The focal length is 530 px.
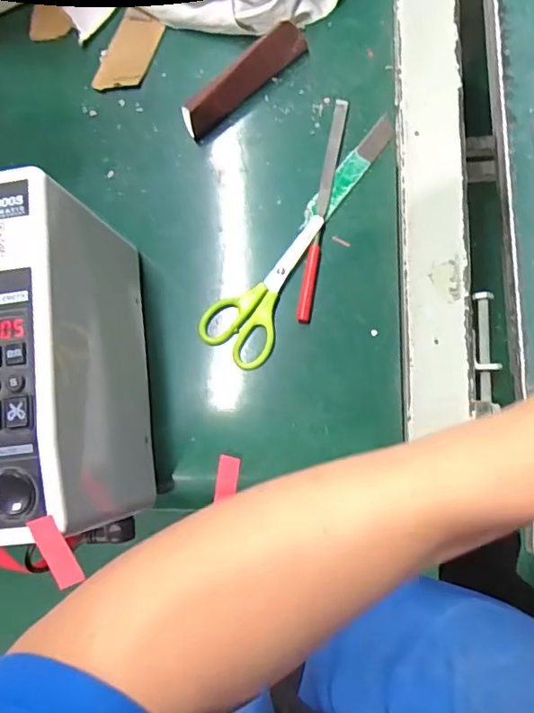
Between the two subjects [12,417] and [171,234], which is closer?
[12,417]

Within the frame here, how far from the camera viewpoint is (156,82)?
462 mm

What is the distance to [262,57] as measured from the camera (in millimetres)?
435

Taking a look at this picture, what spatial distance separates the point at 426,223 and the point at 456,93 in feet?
0.35

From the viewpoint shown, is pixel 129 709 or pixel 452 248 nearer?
pixel 129 709

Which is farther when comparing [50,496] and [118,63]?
[118,63]

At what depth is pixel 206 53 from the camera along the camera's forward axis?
1.505 ft

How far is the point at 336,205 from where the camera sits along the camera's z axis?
0.43 metres

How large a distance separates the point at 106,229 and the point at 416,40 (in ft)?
0.95

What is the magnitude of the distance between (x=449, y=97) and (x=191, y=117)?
0.20 metres

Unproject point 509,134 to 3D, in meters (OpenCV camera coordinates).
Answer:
(0.195, -0.178, 0.431)

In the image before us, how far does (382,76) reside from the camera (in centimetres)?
44.0

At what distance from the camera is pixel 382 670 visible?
1.029 ft

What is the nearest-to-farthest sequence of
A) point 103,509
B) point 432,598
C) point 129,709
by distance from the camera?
1. point 129,709
2. point 103,509
3. point 432,598

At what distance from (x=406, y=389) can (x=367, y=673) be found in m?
0.19

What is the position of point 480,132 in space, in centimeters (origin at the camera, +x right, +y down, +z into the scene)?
(19.1, -20.0, 47.8)

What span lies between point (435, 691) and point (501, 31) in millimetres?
485

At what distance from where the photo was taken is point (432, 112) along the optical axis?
420 mm

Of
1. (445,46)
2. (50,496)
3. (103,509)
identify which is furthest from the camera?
(445,46)

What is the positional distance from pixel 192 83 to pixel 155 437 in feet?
0.99

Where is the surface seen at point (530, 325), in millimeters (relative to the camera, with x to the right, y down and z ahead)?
(200, -24, 406)

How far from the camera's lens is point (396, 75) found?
17.19 inches

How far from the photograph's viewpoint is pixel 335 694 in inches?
12.00
